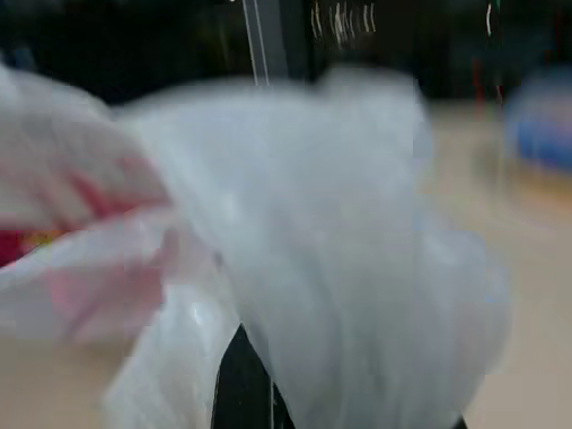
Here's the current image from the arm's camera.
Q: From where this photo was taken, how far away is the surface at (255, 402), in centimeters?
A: 6.1 cm
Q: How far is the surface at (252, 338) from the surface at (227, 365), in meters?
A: 0.006 m
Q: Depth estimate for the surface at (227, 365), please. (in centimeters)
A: 6.6 cm
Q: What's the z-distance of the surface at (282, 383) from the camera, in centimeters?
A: 6.6 cm
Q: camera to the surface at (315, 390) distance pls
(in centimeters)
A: 6.5 cm
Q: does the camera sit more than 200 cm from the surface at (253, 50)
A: no
